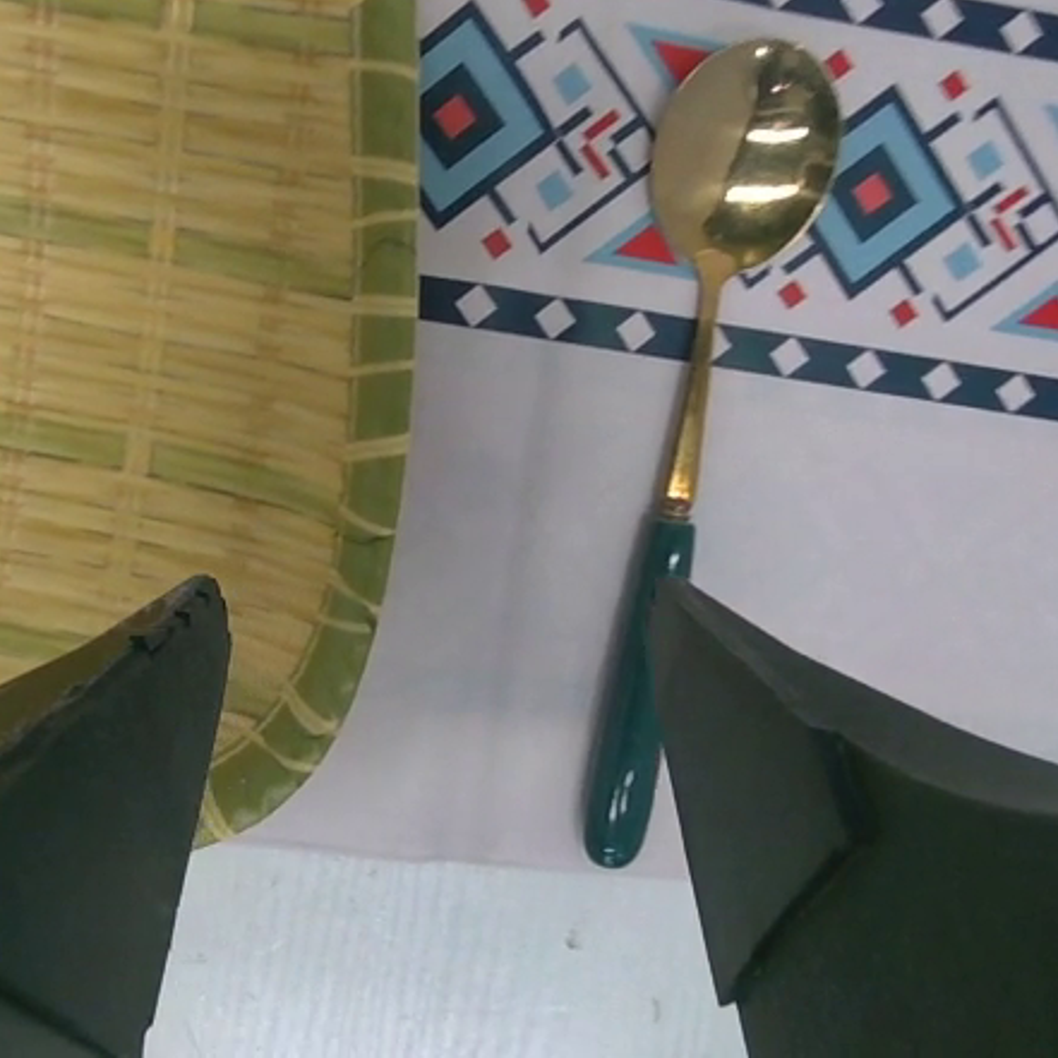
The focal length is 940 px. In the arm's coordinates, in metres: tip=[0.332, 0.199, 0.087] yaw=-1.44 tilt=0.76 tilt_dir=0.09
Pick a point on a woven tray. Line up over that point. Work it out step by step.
Woven tray: at (13, 267)
Spot straight below the gripper: (430, 531)
Error right in the picture ≈ -0.086 m
Error up in the picture ≈ 0.057 m
Picture right, in the arm's axes = (cos(yaw), sin(yaw)) = (cos(-1.44), sin(-1.44)) = (0.130, -0.991)
Picture up, in the arm's axes = (-sin(yaw), cos(yaw)) = (0.991, 0.130)
Move = error right × picture right + error up × picture up = -0.086 × (0.130, -0.991) + 0.057 × (0.991, 0.130) = (0.045, 0.093) m
New position = tip + move = (0.332, 0.199) + (0.045, 0.093) = (0.377, 0.292) m
Distance to move = √(0.045² + 0.093²) = 0.103 m
Already lined up (within 0.02 m)? 0.103 ≥ 0.02, so no
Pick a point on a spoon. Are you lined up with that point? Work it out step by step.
Spoon: at (694, 413)
Spot straight below the gripper: (430, 531)
Error right in the picture ≈ 0.060 m
Error up in the picture ≈ 0.026 m
Picture right, in the arm's axes = (cos(yaw), sin(yaw)) = (cos(-1.44), sin(-1.44)) = (0.130, -0.991)
Picture up, in the arm's axes = (-sin(yaw), cos(yaw)) = (0.991, 0.130)
Move = error right × picture right + error up × picture up = 0.060 × (0.130, -0.991) + 0.026 × (0.991, 0.130) = (0.034, -0.056) m
New position = tip + move = (0.332, 0.199) + (0.034, -0.056) = (0.366, 0.143) m
Distance to move = √(0.034² + (-0.056)²) = 0.066 m
Lined up (within 0.02 m)? 0.066 ≥ 0.02, so no
